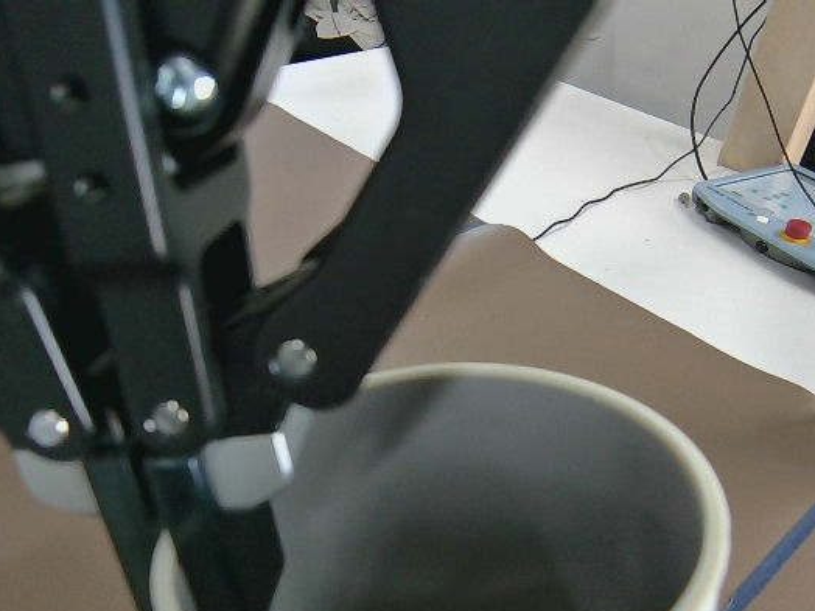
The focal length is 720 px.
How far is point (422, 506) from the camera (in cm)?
16.5
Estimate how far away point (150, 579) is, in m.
0.116
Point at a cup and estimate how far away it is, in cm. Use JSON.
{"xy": [506, 535], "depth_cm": 16.6}
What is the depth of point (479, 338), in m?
0.593
